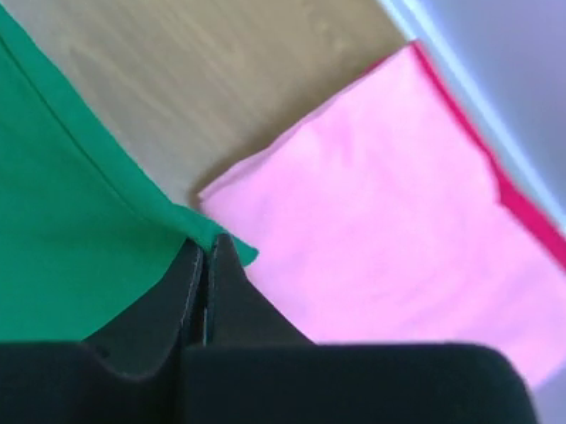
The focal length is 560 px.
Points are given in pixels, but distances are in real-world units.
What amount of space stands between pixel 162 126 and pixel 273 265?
5.37 inches

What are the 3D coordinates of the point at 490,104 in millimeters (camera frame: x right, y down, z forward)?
(195, -102, 538)

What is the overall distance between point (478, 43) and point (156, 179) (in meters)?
0.301

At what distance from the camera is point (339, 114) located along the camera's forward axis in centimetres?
40.6

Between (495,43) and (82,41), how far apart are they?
0.337 m

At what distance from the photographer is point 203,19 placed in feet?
1.399

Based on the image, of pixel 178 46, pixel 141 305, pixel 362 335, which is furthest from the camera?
pixel 178 46

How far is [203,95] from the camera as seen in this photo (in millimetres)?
431

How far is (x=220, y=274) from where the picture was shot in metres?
0.113

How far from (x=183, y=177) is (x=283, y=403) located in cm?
40.7

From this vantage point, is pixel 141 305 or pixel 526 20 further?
pixel 526 20

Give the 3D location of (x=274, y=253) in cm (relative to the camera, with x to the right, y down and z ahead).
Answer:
(-0.7, 2.8, 39.5)

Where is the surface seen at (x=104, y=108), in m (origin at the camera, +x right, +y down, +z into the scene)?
(-0.134, -0.077, 0.403)

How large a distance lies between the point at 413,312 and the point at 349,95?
0.529 feet

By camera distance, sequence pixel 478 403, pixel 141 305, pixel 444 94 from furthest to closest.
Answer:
pixel 444 94
pixel 141 305
pixel 478 403

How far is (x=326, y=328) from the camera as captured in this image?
0.389 m

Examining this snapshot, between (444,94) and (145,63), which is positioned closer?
(145,63)

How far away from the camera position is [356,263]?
401 millimetres

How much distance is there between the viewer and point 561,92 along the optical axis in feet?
1.529

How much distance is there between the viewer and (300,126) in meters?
0.411

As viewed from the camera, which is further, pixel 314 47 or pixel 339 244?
pixel 314 47

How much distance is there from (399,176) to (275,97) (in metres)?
0.120

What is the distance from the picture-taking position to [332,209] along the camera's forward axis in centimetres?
40.3
